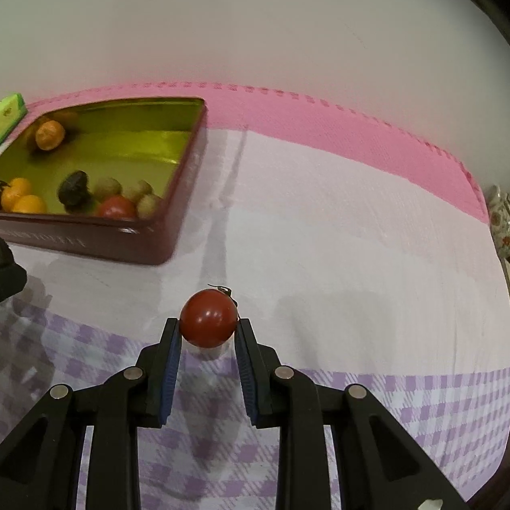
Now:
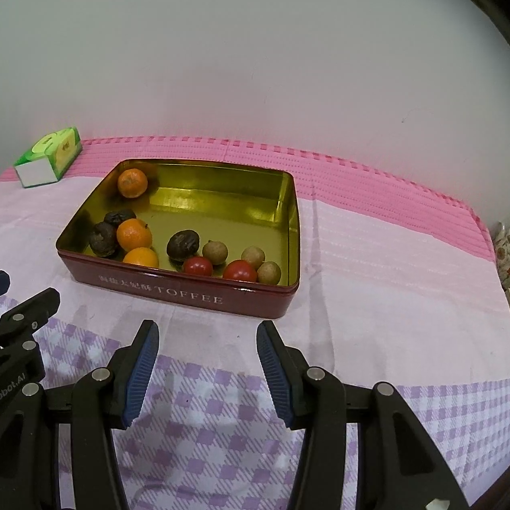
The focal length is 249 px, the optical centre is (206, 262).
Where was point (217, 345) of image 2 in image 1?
[84, 295]
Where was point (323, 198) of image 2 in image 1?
[257, 129]
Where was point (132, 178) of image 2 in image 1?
[47, 129]
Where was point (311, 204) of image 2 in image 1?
[241, 135]
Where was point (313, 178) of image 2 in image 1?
[251, 110]
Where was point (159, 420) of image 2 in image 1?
[27, 374]
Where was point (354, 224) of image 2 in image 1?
[293, 155]
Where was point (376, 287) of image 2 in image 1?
[314, 230]
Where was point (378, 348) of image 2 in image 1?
[305, 313]
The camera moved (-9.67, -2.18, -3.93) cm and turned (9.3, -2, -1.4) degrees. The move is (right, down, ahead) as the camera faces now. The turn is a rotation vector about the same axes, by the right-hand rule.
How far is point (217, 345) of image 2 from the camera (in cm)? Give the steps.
In image 1: (84, 295)
Lens distortion: too large to triangulate
Depth by eye ≈ 20.8 cm
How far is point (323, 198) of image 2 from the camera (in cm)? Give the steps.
In image 1: (257, 129)
Lens distortion: too large to triangulate
Depth by eye ≈ 33.2 cm
